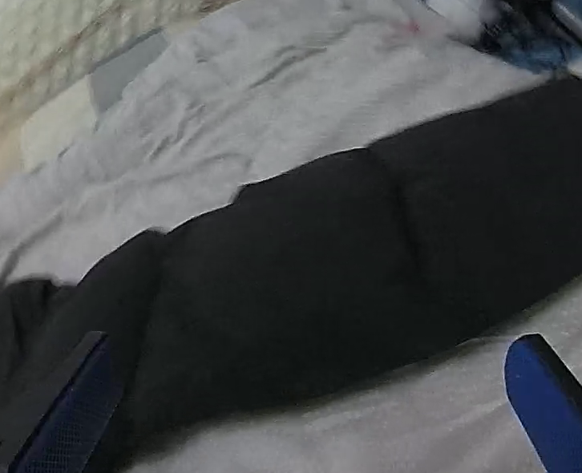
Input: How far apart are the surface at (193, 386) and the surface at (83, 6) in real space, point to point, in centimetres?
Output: 100 cm
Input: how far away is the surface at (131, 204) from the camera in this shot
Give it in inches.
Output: 21 in
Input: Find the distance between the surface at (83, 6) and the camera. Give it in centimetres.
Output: 95 cm
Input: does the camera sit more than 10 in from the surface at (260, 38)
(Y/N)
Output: Y
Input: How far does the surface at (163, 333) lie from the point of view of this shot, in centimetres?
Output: 28 cm
